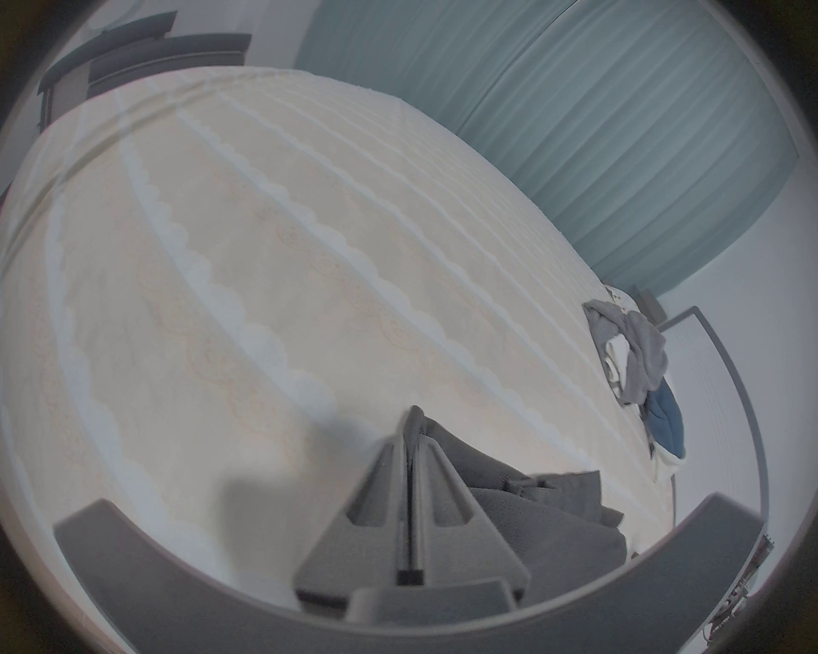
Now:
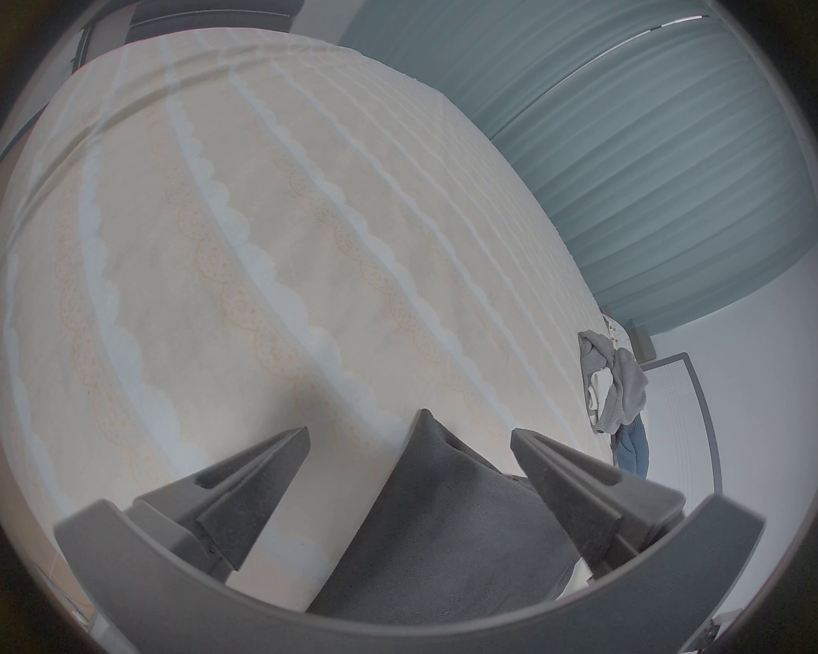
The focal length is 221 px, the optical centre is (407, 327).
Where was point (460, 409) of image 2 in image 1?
[451, 401]
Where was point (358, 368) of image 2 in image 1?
[307, 365]
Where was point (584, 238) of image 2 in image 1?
[571, 212]
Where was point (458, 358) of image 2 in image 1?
[440, 341]
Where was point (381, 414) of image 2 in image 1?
[342, 417]
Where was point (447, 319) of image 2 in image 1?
[420, 300]
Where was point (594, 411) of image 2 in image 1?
[617, 383]
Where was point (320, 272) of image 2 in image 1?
[259, 267]
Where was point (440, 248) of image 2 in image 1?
[404, 229]
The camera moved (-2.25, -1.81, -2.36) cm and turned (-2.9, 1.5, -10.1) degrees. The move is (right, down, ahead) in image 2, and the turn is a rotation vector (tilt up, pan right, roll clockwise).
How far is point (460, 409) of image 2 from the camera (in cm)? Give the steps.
Same point in image 1: (451, 401)
Lens distortion: small
Corrected for the turn = (451, 401) rotated by (2.9, -1.5, 10.1) degrees = (432, 394)
Disparity in x = 432 - 460 = -28 px
Pixels from centre = 432 - 407 = 25 px
Depth = (focal length * move right - pixels from centre * move ahead) / disparity = (221 * (-2.25) - 25 * (-2.36)) / (-28) = (-497.25 - (-59)) / (-28) = -438.25 / (-28) = 15.7 cm
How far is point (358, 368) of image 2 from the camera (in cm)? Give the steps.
Same point in image 1: (307, 365)
Lens distortion: small
Corrected for the turn = (307, 365) rotated by (2.9, -1.5, 10.1) degrees = (296, 335)
Disparity in x = 296 - 358 = -62 px
Pixels from centre = 296 - 407 = -111 px
Depth = (focal length * move right - pixels from centre * move ahead) / disparity = (221 * (-2.25) - (-111) * (-2.36)) / (-62) = (-497.25 - 261.96) / (-62) = -759.21 / (-62) = 12.2 cm
